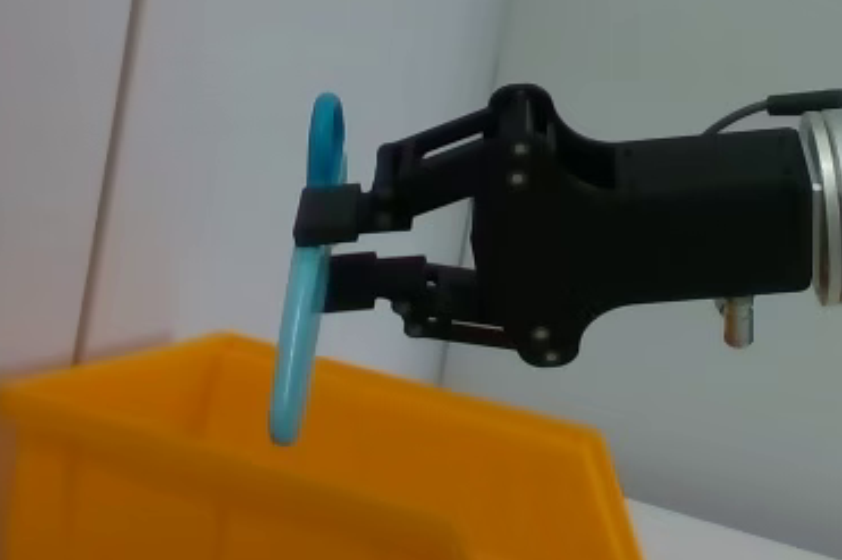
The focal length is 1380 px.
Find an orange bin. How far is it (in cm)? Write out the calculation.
Pixel: (493, 518)
Edges: (12, 508), (625, 508)
Size in pixels = 625 - 12 = 613 px
Physical size ≈ 23.0 cm
Distance from the camera = focal length · physical size / size in pixels = 1380 · 23.0 / 613 = 51.8 cm
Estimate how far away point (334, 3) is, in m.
0.715
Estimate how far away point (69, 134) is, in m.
0.541
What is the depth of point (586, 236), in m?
0.385
